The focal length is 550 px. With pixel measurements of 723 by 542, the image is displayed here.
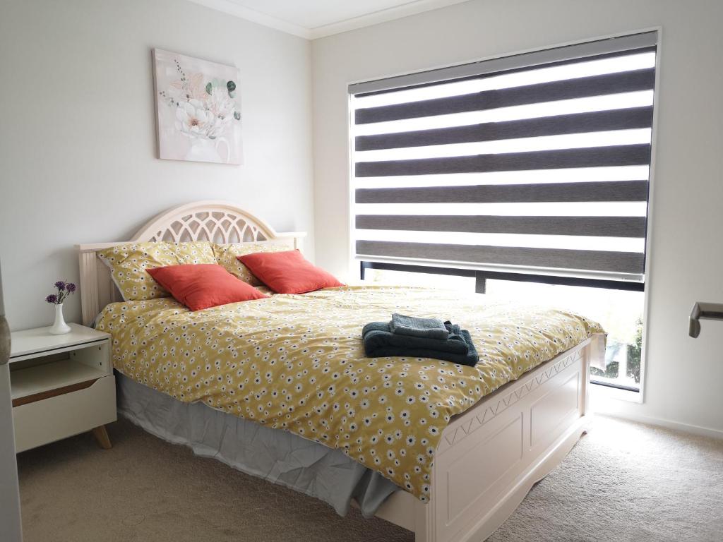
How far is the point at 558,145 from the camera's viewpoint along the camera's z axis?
348 centimetres

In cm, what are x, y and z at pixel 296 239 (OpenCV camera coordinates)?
(-53, -25, 446)

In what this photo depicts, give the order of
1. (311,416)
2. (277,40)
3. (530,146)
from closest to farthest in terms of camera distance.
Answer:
(311,416) → (530,146) → (277,40)

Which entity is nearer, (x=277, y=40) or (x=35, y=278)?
(x=35, y=278)

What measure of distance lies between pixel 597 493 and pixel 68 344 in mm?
2607

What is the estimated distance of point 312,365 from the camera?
2.11m

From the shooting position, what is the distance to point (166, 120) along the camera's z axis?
3.56 m

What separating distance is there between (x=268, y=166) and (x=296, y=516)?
2801 millimetres

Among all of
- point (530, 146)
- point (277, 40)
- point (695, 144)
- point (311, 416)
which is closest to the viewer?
point (311, 416)

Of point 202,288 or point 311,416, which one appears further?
point 202,288

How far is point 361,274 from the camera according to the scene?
4711mm

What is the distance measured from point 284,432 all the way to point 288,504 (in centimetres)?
39

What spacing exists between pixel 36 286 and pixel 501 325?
8.24ft

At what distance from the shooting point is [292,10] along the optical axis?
404 centimetres

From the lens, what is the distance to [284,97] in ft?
14.5

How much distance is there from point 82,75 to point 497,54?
256 centimetres

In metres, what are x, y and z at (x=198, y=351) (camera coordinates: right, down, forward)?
(-0.75, 0.37, 2.54)

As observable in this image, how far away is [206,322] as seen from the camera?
270 centimetres

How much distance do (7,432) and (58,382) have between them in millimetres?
1880

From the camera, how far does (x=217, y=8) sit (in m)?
3.85

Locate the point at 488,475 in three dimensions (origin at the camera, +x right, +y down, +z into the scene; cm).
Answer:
(50, 81, 217)

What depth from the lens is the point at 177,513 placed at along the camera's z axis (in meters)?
2.30

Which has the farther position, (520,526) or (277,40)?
(277,40)
